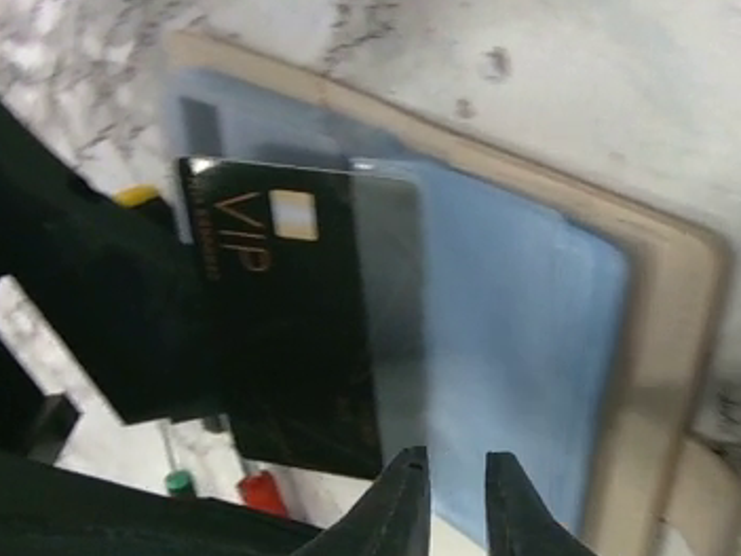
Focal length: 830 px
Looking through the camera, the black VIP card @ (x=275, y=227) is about 18 cm away.
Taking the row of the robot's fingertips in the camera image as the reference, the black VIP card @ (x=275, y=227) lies above it.
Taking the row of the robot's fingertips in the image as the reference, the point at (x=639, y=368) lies above it.
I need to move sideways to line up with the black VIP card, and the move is 4 cm to the left.
